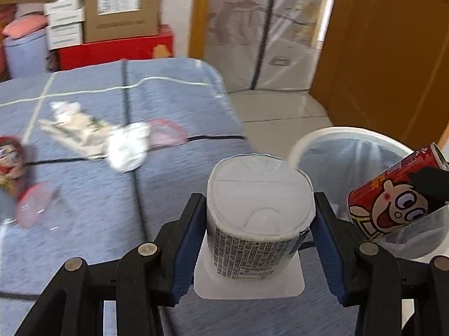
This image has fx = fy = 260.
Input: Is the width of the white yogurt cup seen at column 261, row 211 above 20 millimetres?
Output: Yes.
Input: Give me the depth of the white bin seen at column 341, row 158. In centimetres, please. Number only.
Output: 39.3
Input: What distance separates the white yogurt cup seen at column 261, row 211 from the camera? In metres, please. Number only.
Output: 0.101
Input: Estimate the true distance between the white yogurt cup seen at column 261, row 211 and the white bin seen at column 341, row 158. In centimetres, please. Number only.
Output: 31.9
